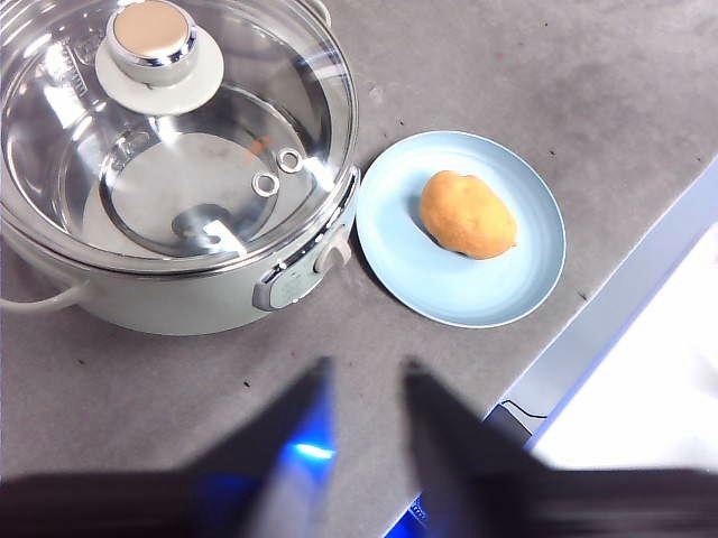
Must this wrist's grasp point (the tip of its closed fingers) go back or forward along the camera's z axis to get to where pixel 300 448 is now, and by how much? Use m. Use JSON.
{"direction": "back", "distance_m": 0.038}

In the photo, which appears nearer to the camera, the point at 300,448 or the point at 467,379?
the point at 300,448

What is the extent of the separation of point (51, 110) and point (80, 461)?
24.5cm

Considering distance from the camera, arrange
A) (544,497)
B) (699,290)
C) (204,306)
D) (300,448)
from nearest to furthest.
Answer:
1. (544,497)
2. (300,448)
3. (204,306)
4. (699,290)

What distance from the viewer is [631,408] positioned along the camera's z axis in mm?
463

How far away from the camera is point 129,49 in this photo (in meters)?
0.271

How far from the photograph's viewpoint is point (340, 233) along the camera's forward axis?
35.5cm

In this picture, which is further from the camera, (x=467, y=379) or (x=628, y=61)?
(x=628, y=61)

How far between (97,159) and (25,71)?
0.278 ft

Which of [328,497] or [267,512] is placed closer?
[267,512]

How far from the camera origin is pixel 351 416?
1.335ft

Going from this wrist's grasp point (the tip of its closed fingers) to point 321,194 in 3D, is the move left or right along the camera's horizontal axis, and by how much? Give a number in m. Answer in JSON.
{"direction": "left", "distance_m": 0.030}

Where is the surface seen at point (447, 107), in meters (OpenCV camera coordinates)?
(0.085, -0.173, 0.542)

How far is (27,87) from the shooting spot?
325 mm

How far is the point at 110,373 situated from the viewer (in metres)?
0.391

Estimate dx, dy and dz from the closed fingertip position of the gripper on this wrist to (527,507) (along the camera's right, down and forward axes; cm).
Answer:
(1.8, -0.1, -7.7)

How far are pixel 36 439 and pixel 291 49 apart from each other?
33.9cm

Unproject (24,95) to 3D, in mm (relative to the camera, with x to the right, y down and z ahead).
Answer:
(-217, -110, 323)

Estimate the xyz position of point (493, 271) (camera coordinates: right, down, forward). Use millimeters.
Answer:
(115, 2, 468)

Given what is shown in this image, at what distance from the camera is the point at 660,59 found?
2.038 ft

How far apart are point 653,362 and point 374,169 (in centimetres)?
32.0

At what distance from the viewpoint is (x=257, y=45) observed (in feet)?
1.253

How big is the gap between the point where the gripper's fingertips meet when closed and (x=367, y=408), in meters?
0.291

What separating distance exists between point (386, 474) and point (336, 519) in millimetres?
49

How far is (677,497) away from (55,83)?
40.4cm

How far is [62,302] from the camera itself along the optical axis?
293 millimetres

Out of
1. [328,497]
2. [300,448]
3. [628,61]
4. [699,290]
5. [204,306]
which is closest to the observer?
[300,448]
